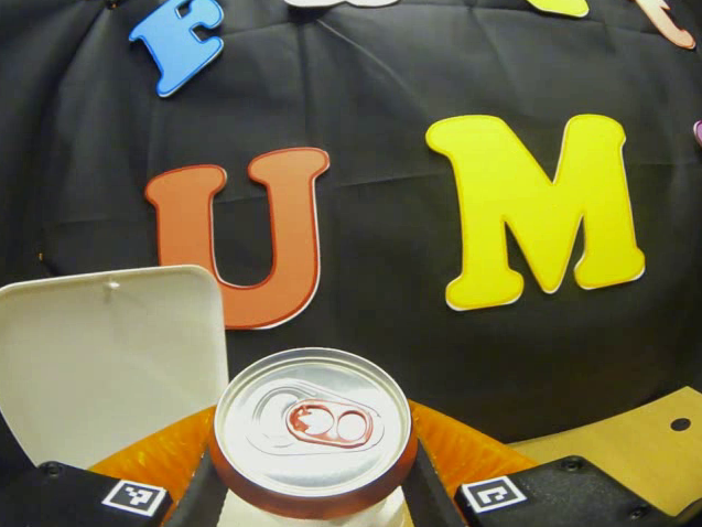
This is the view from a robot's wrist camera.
> How far back is point (x=158, y=19) relative to point (x=269, y=498), as seen by the camera?
around 16.5 inches
> What's the z-distance of the red pop can at (x=313, y=425) from the camera?
around 4.3 inches
> Guess how far point (x=352, y=87) is from the lens.
around 19.0 inches
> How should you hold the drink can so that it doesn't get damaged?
Gently, without crushing its sides
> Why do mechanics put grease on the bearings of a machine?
Grease reduces friction and wear so the parts turn smoothly.
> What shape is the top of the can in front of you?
Round
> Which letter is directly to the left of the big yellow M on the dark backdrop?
The letter U is to the left of the yellow M.
> Tell me the distance from the viewpoint to point (x=85, y=321).
around 6.2 inches
